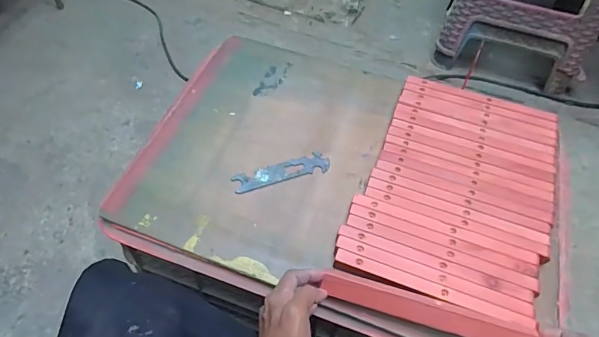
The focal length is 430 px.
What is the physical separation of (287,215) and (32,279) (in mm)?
584

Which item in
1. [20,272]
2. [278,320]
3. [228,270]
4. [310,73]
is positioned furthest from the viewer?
[20,272]

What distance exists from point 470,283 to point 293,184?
9.73 inches

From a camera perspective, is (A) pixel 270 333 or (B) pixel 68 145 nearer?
(A) pixel 270 333

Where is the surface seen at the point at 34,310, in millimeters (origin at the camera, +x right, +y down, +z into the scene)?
(-492, 264, 768)

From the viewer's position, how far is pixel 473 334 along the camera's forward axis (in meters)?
0.460

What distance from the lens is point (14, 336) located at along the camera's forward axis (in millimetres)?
738

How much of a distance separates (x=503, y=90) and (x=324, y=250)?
86.1 centimetres

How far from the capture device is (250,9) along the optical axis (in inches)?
53.79

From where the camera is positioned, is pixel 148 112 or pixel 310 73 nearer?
pixel 310 73

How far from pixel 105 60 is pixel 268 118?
2.398 ft

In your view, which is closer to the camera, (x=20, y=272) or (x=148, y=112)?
(x=20, y=272)

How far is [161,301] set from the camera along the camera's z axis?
38.6 centimetres

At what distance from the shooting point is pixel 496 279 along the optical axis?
49.0 cm

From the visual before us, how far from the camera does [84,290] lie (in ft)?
1.275

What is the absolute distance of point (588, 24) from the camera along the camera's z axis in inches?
40.09

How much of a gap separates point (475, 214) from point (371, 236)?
0.445 feet

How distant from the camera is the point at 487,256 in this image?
50.8cm

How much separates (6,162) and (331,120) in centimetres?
79.4

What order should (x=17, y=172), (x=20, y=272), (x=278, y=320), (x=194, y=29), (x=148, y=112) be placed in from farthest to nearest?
1. (x=194, y=29)
2. (x=148, y=112)
3. (x=17, y=172)
4. (x=20, y=272)
5. (x=278, y=320)

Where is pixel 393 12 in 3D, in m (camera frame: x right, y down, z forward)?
(0.294, -0.489, 1.355)

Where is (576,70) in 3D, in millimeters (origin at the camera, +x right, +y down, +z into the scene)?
(688, -243, 1098)

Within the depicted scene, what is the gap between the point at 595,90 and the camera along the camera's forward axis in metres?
1.210
